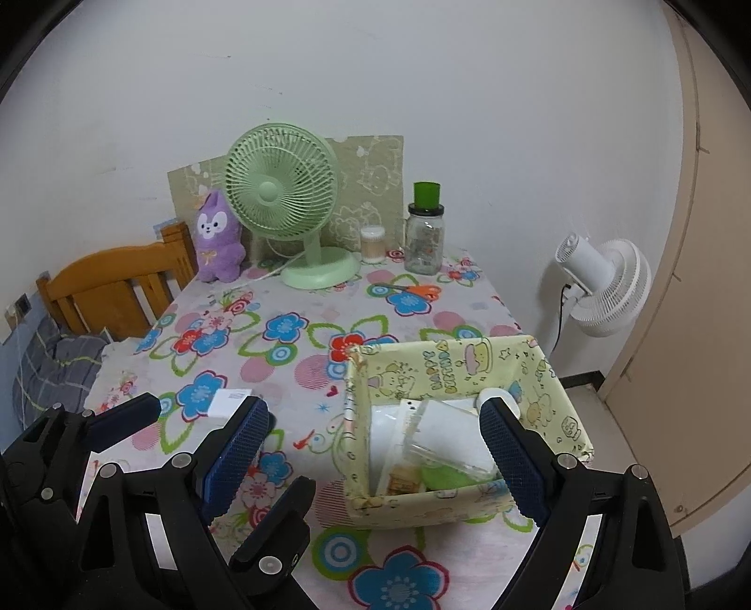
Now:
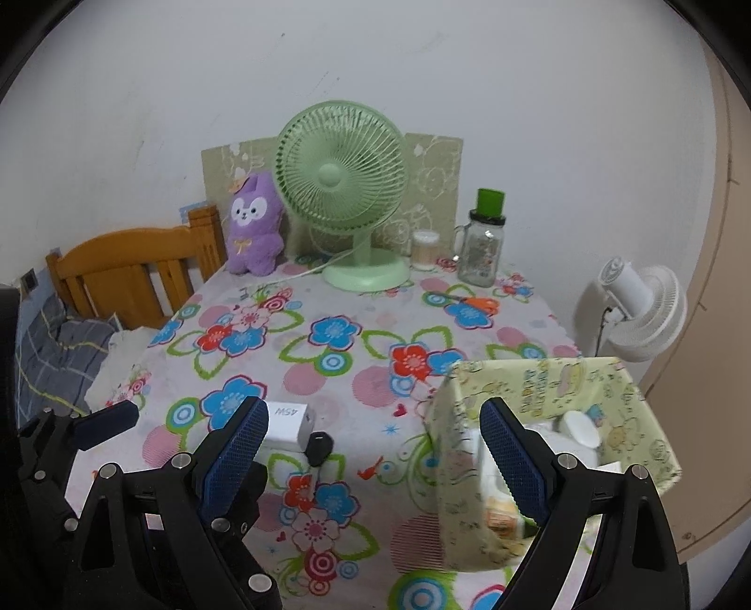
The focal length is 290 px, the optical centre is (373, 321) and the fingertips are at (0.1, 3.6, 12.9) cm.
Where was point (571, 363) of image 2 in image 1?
[474, 343]
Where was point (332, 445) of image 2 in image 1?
[275, 422]
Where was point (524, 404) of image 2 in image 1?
[433, 381]
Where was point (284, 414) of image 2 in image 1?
[235, 397]
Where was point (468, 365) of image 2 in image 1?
[366, 348]
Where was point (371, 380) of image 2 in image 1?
[311, 367]
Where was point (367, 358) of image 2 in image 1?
[310, 348]
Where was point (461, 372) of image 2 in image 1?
[359, 355]
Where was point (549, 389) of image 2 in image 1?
[457, 368]
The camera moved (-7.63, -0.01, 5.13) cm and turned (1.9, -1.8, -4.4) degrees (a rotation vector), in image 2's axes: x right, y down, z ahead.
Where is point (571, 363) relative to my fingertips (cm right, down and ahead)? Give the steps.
Same point in image 1: (474, 343)
Lens distortion: too large to triangulate
Depth by eye ≈ 21.9 cm
Right of the camera ≈ 18.2 cm
Down from the camera ≈ 3.9 cm
Offset = (right, down, depth) - fingertips = (18.2, 3.9, 21.9) - (0.1, 3.6, 12.9) = (18.1, 0.3, 9.0) cm
Between the fingers? no
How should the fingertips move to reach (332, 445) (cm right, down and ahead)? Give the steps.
Same point in image 1: (275, 422)
Lens distortion: too large to triangulate
Depth by eye ≈ 26.0 cm
Right of the camera ≈ -3.9 cm
Down from the camera ≈ 12.0 cm
Offset = (right, down, depth) - fingertips = (-3.9, 12.0, 26.0) - (0.1, 3.6, 12.9) = (-4.0, 8.4, 13.1) cm
Between the fingers? no
